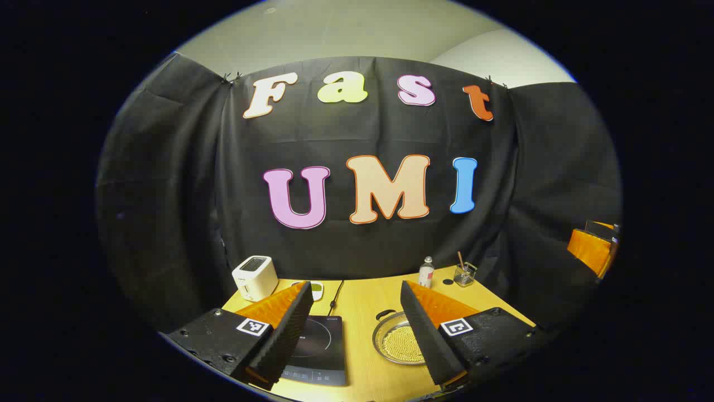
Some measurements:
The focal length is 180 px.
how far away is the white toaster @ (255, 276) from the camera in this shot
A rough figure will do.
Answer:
Approximately 55 cm.
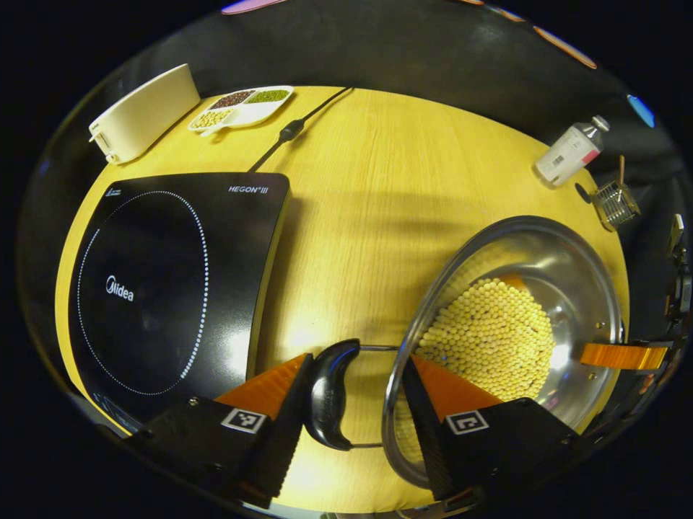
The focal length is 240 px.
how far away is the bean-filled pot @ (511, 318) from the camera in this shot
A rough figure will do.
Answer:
Approximately 17 cm.
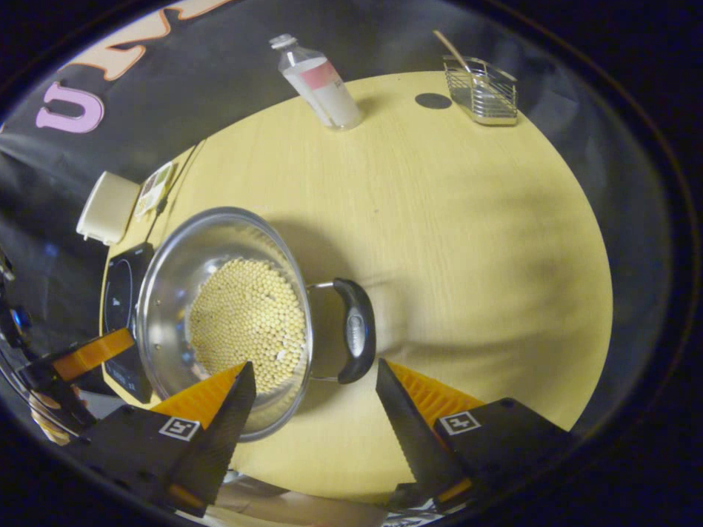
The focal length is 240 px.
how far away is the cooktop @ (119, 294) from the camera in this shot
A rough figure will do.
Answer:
Approximately 30 cm.
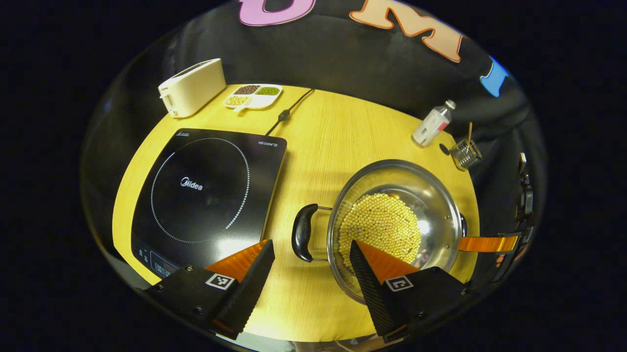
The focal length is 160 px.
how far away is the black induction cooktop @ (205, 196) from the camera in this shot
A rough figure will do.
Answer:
Approximately 20 cm.
